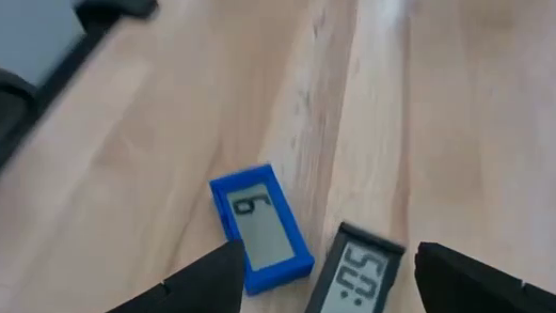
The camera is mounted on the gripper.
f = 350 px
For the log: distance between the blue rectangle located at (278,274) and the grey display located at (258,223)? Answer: 28 mm.
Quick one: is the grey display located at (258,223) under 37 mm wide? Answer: Yes.
